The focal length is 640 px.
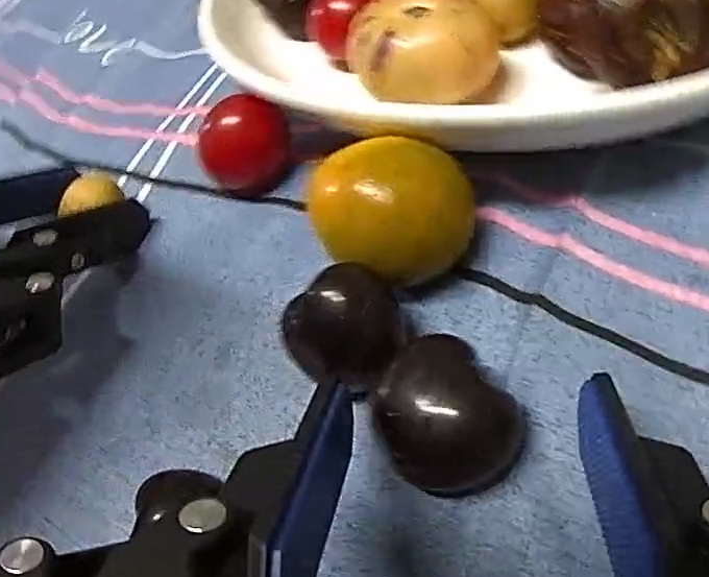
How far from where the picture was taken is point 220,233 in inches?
7.95

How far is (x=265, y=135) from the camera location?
7.69 inches

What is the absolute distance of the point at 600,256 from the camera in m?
0.155

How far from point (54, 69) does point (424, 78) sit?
9.61 inches

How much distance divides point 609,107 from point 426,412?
80 millimetres

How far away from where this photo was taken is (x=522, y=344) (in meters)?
0.147

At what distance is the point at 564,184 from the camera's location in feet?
0.566

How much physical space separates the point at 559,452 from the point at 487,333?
0.036m

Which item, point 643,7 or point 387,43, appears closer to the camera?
point 643,7

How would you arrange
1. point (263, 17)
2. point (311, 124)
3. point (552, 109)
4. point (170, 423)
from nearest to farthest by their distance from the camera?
point (552, 109)
point (170, 423)
point (311, 124)
point (263, 17)

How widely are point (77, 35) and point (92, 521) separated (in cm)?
29.2

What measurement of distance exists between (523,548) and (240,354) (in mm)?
89

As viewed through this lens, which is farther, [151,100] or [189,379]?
[151,100]

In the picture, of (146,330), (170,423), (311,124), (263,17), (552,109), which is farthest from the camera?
(263,17)

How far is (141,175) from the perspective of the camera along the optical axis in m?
0.232

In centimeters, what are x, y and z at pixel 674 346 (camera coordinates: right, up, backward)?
(7.3, -1.5, -13.4)

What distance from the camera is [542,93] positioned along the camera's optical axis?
0.617 ft

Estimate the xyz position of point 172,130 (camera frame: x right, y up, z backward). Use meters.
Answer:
(-0.074, 0.060, -0.243)

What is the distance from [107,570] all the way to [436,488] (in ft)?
0.235

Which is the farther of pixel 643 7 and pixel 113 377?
pixel 113 377

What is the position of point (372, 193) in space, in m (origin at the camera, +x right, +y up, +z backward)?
(0.004, 0.022, -0.150)

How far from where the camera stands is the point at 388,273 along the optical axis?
155 mm

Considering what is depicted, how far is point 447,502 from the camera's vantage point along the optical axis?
0.131 m
